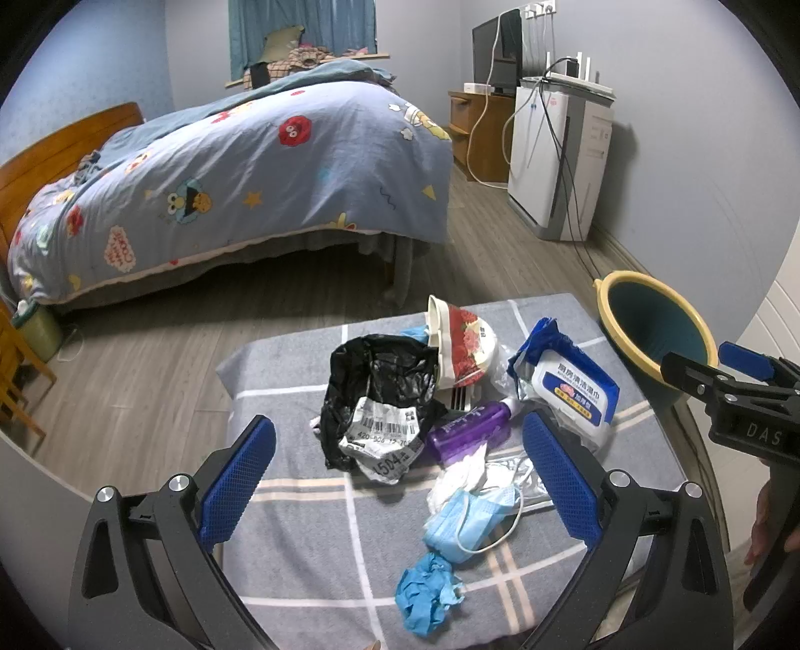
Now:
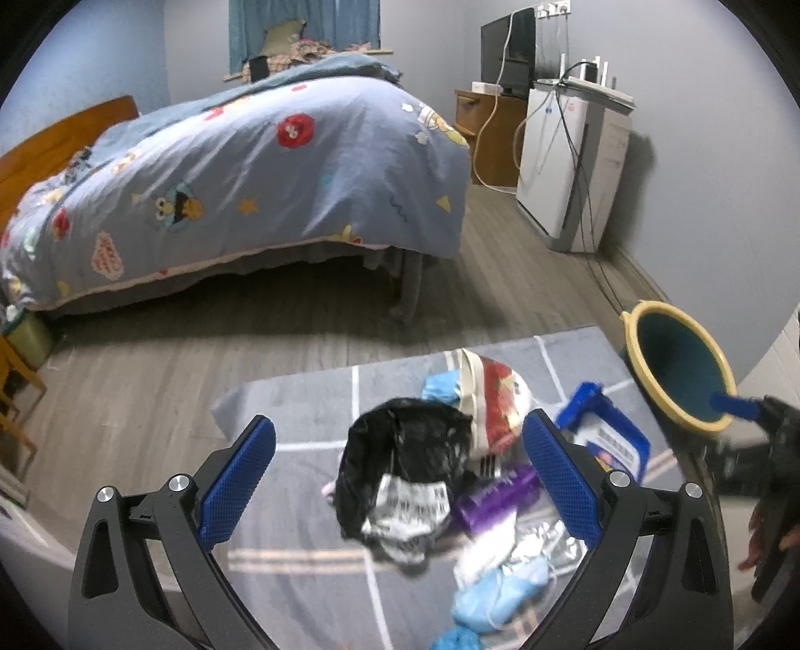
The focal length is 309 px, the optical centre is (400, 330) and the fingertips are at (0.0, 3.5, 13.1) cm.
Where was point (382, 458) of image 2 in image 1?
[359, 385]
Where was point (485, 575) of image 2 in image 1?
[453, 497]
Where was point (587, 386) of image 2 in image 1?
[543, 321]
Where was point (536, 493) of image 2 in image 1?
[506, 431]
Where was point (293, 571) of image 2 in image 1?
[279, 498]
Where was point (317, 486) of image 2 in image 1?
[306, 423]
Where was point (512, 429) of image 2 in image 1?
[478, 365]
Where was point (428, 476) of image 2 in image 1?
[399, 400]
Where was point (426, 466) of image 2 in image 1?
[398, 391]
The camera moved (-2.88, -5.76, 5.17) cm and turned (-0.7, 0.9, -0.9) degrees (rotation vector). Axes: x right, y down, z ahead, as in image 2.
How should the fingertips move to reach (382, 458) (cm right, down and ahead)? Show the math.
Same point in image 1: (359, 385)
Lens distortion: too large to triangulate
Depth ≈ 23.1 cm
Right of the camera ≈ -1.5 cm
Down from the camera ≈ 10.2 cm
From the fingertips = (right, down, depth) − fingertips = (-1.5, 10.2, 23.1) − (0.0, 3.5, 13.1) = (-1.5, 6.7, 10.0) cm
Would the fingertips close on that exact spot? no
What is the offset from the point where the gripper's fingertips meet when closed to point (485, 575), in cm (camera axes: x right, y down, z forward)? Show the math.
Same point in image 1: (453, 497)
Lens distortion: too large to triangulate
Depth ≈ 18.2 cm
Right of the camera ≈ 6.8 cm
Down from the camera ≈ 19.7 cm
From the fingertips = (right, down, depth) − fingertips = (6.8, 19.7, 18.2) − (0.0, 3.5, 13.1) = (6.8, 16.2, 5.1) cm
Would the fingertips close on that exact spot? no
